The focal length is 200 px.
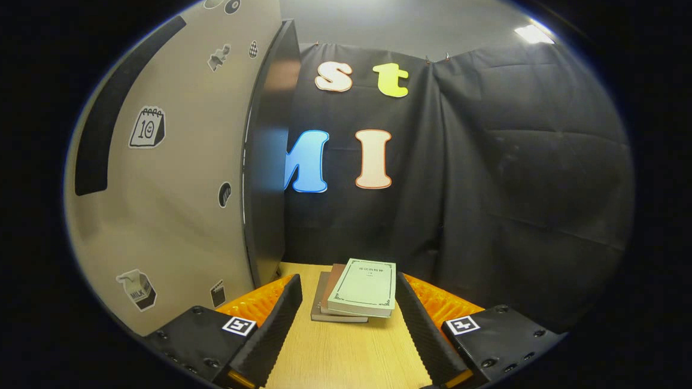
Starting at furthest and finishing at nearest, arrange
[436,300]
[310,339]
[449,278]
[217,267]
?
[449,278] > [310,339] > [217,267] > [436,300]

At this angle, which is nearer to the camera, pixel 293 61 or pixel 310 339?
pixel 310 339

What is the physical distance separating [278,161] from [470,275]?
2.878 ft

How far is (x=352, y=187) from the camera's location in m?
0.844

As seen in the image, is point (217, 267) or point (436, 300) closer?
point (436, 300)

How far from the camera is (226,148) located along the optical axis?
25.6 cm

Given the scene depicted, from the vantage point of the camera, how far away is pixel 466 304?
0.079 m

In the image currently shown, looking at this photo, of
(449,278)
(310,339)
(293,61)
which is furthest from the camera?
(449,278)

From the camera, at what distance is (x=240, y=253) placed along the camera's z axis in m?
0.315

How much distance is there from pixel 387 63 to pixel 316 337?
1.378 m

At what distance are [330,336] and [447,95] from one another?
120.6 cm

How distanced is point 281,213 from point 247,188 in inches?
13.03

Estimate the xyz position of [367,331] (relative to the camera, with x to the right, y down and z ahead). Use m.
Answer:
(0.057, 0.410, 0.380)

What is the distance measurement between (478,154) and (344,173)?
597 mm

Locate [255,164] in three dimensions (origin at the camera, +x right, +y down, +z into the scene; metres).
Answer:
(-0.181, -0.069, 0.347)

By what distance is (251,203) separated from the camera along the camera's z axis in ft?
1.112

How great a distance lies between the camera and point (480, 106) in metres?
0.588

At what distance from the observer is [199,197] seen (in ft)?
0.651

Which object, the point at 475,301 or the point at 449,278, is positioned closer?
the point at 475,301

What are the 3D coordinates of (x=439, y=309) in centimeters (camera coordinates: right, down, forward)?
(5.4, 7.5, 8.2)

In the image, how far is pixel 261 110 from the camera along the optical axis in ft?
1.067

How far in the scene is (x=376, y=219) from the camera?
0.862 meters

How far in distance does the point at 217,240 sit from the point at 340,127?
2.405 feet
